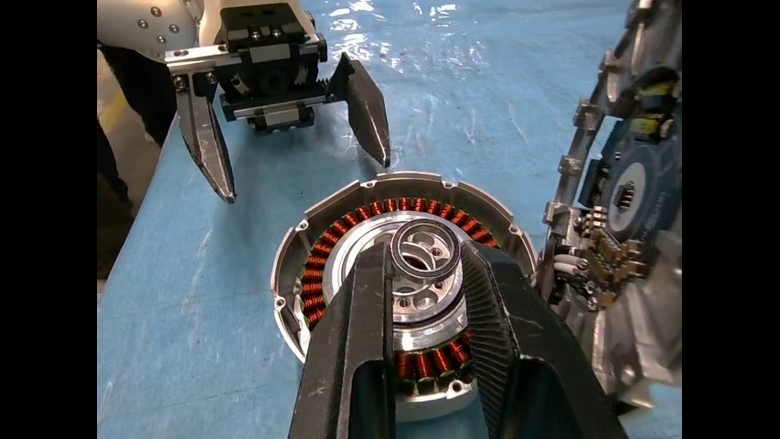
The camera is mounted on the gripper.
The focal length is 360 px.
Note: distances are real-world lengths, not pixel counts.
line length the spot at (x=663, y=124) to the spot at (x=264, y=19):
18 cm.
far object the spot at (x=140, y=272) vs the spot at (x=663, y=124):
The spot at (x=140, y=272).
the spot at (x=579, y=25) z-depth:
34 cm.
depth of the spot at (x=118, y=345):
16 cm.
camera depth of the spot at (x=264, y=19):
18 cm.
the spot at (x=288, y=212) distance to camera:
19 cm.
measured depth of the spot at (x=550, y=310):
7 cm.
